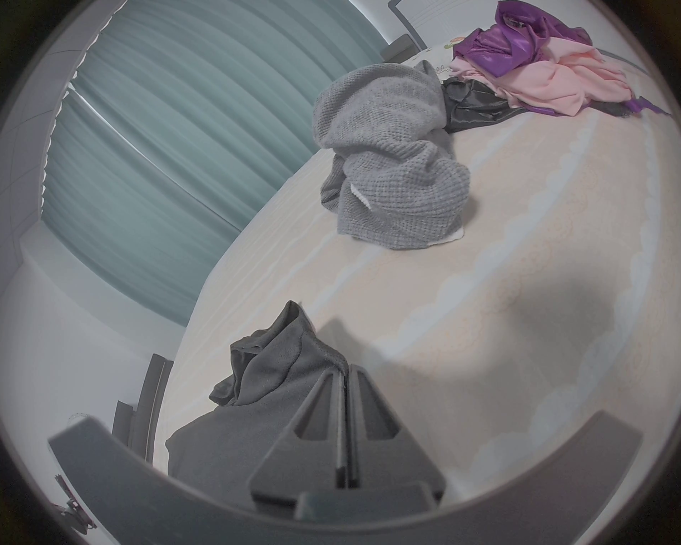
<question>I'd like to know how much farther the spot at (324, 250) is than the spot at (355, 190) from where the camera is.</question>
<answer>4.3 centimeters</answer>
<question>Find the distance between the spot at (355, 190) and the spot at (382, 250).</question>
<answer>6.7 centimeters</answer>
<question>Looking at this photo, what's the depth of the spot at (485, 246)?</question>
<answer>9.4 centimeters</answer>
<question>Depth to the spot at (258, 180), please.</question>
<answer>112.6 centimeters</answer>
<question>Estimate the distance from the camera to the spot at (382, 250).</question>
<answer>14.9 centimeters</answer>
<question>Taking depth into account, what's the distance between the spot at (485, 246) and the spot at (258, 180)?</question>
<answer>136.4 centimeters</answer>
<question>Which sits closer to the camera, the spot at (442, 229) or the spot at (431, 404), in this frame?</question>
<answer>the spot at (431, 404)</answer>
